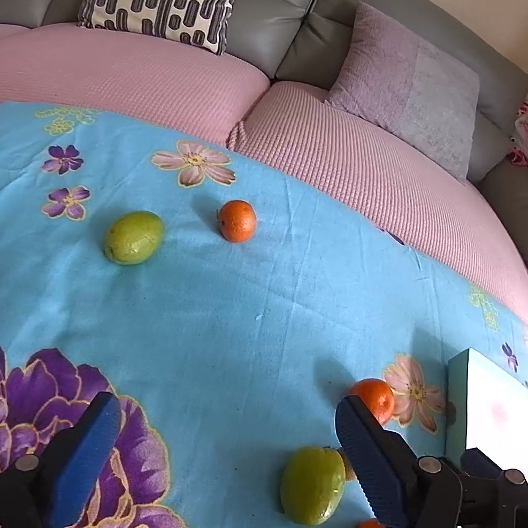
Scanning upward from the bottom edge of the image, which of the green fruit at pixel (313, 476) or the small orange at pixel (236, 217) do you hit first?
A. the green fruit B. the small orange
A
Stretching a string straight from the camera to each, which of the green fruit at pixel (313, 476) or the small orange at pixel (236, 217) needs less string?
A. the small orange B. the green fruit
B
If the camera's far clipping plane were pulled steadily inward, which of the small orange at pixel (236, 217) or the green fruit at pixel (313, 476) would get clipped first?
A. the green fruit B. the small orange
B
